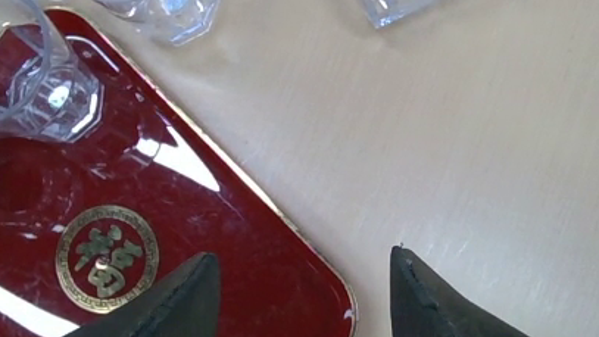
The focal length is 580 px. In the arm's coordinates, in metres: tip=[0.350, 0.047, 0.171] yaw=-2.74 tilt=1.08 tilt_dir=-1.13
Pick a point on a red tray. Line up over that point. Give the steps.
Red tray: pixel (77, 225)
Going straight down, the gripper lands at: (332, 284)
Error right in the image ≈ -0.133 m
Error up in the image ≈ 0.032 m
Image right, in the arm's axes = (cos(yaw), sin(yaw)) = (cos(-2.74), sin(-2.74)) = (-0.920, -0.391)
Image up, in the arm's axes = (-sin(yaw), cos(yaw)) = (0.391, -0.920)
Move = error right × image right + error up × image up = -0.133 × (-0.920, -0.391) + 0.032 × (0.391, -0.920) = (0.135, 0.023) m
Target = tip + move = (0.350, 0.047) + (0.135, 0.023) = (0.485, 0.070) m
Distance to move = √(0.135² + 0.023²) = 0.137 m
Lined up to begin with (within 0.02 m)? 0.137 ≥ 0.02, so no
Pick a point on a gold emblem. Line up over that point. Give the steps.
Gold emblem: pixel (109, 245)
Going straight down, the gripper lands at: (332, 284)
Error right in the image ≈ -0.116 m
Error up in the image ≈ 0.022 m
Image right, in the arm's axes = (cos(yaw), sin(yaw)) = (cos(-2.74), sin(-2.74)) = (-0.920, -0.391)
Image up, in the arm's axes = (-sin(yaw), cos(yaw)) = (0.391, -0.920)
Move = error right × image right + error up × image up = -0.116 × (-0.920, -0.391) + 0.022 × (0.391, -0.920) = (0.115, 0.025) m
Target = tip + move = (0.350, 0.047) + (0.115, 0.025) = (0.465, 0.072) m
Distance to move = √(0.115² + 0.025²) = 0.118 m
Lined up to begin with (within 0.02 m)? 0.118 ≥ 0.02, so no
